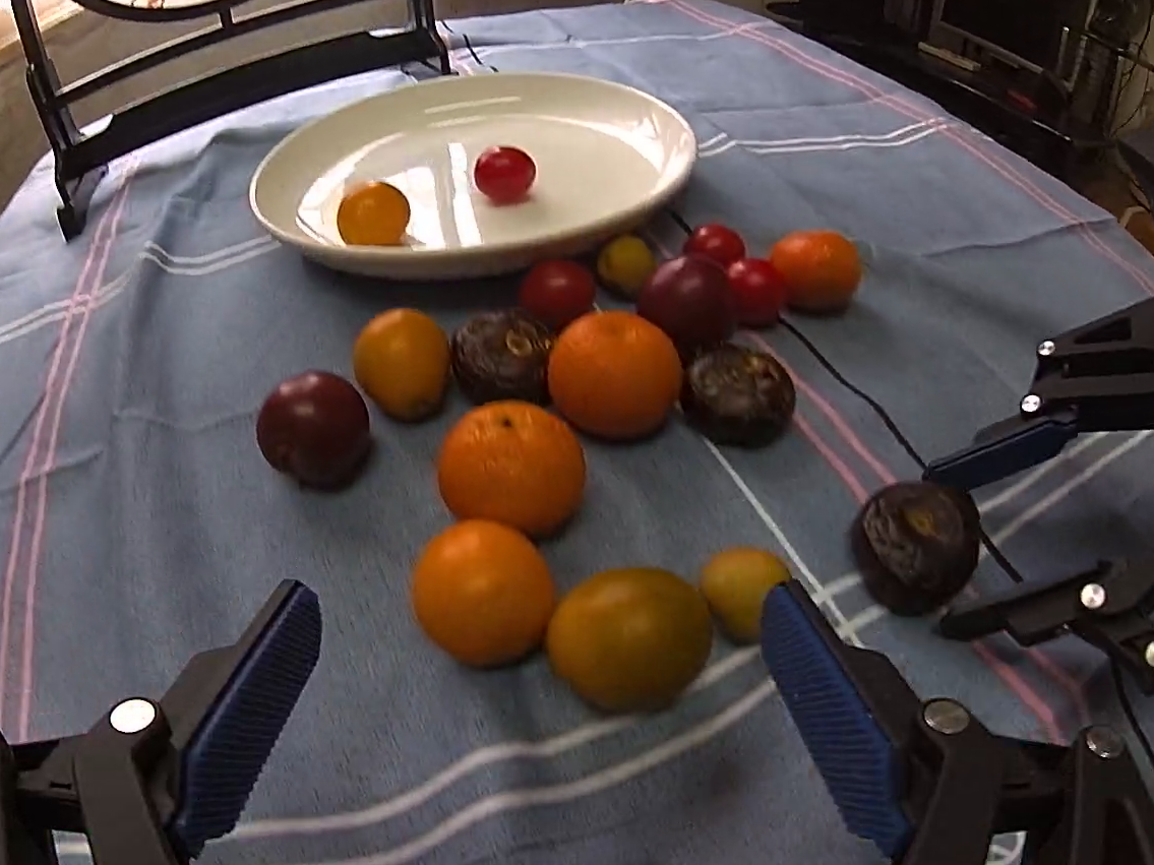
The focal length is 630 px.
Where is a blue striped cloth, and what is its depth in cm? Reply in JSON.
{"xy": [41, 386], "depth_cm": 25.3}
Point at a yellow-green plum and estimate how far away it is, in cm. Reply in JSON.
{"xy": [630, 637], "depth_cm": 13.7}
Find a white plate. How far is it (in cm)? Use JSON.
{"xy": [630, 107], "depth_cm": 37.1}
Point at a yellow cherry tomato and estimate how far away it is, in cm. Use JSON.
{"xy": [373, 213], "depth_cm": 28.0}
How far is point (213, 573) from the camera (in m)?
0.182
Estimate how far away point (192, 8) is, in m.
0.367
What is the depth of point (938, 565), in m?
0.152
